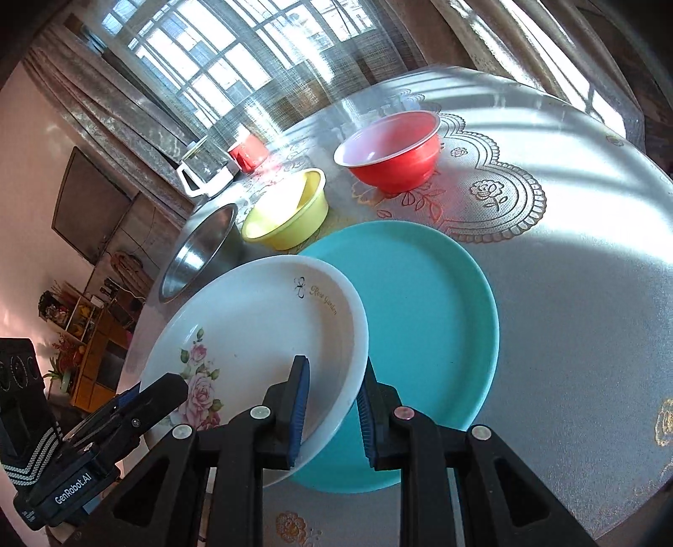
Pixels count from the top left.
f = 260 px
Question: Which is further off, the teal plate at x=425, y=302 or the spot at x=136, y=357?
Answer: The spot at x=136, y=357.

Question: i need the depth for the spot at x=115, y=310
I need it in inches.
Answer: 72.1 inches.

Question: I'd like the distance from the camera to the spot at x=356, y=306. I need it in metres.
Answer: 0.120 metres.

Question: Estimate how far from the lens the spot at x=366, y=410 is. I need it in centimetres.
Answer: 8.2 centimetres.

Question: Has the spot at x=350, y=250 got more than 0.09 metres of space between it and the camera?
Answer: Yes.

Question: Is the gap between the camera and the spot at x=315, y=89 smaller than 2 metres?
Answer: Yes.

